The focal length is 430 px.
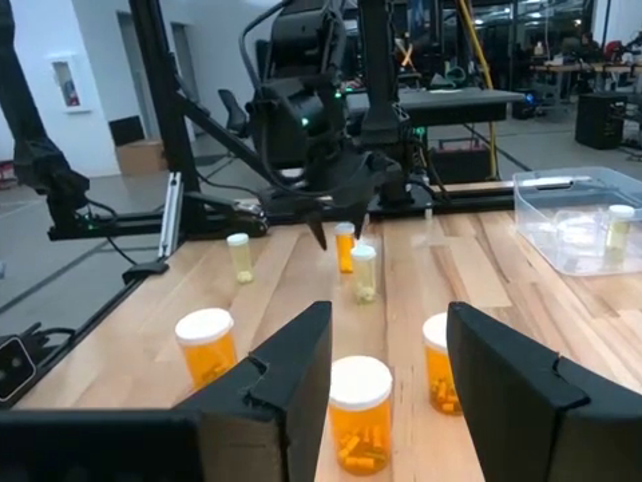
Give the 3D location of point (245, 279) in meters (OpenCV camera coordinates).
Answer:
(-0.097, 0.049, 0.572)

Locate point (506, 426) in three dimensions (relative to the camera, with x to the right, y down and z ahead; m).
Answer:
(0.032, 0.032, 0.072)

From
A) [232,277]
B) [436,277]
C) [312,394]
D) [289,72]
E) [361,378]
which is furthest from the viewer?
[232,277]

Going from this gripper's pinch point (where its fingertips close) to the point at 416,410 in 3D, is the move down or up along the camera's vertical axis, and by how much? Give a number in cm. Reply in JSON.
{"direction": "down", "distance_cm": 10.9}

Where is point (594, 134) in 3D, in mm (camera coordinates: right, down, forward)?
(2487, -969, 3749)

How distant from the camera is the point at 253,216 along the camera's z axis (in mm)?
733

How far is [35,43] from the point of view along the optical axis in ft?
13.317

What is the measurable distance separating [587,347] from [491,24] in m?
4.710

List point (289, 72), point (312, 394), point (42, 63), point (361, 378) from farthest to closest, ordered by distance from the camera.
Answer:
point (42, 63), point (289, 72), point (361, 378), point (312, 394)

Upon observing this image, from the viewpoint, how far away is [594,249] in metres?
0.467

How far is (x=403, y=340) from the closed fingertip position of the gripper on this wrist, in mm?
315

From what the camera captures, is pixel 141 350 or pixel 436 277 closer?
pixel 141 350

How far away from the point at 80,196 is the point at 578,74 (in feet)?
16.019

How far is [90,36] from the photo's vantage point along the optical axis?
4.157 m

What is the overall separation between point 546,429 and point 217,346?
1.028 feet

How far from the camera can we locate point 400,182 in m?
0.719

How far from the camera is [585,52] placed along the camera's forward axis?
4035mm

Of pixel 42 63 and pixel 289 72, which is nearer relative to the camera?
pixel 289 72

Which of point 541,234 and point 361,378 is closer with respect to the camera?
point 361,378

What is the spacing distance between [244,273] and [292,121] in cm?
23.2

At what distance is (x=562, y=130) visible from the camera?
4.511 metres

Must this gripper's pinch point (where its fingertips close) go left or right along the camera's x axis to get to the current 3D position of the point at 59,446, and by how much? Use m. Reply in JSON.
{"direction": "left", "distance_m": 0.040}

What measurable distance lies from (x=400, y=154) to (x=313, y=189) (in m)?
0.259

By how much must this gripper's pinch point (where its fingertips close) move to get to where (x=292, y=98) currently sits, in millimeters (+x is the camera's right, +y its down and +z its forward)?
(-46, -155, 311)

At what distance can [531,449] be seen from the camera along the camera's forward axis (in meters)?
0.064

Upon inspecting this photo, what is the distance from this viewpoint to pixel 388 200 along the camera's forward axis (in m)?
0.739

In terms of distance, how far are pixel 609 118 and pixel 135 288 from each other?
426.4 centimetres
